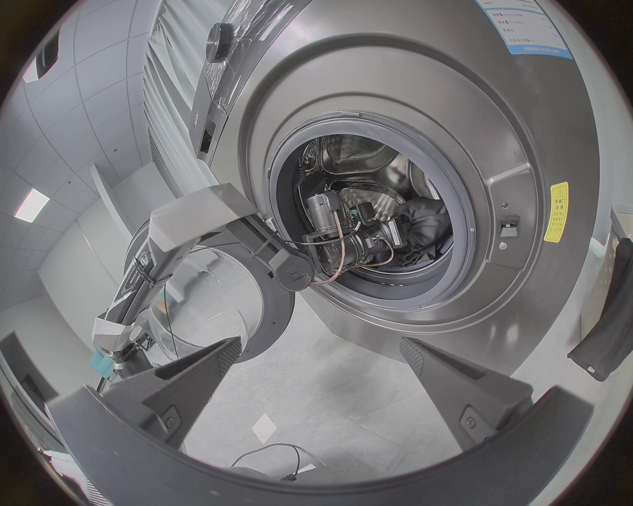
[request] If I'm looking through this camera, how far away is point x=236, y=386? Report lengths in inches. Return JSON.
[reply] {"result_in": 21.7}
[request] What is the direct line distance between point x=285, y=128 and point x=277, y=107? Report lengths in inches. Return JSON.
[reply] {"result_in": 1.2}
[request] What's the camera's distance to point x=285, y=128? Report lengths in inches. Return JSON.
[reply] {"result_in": 7.3}
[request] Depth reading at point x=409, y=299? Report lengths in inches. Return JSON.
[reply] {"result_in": 10.0}
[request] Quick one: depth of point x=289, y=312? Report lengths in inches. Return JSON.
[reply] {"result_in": 17.6}
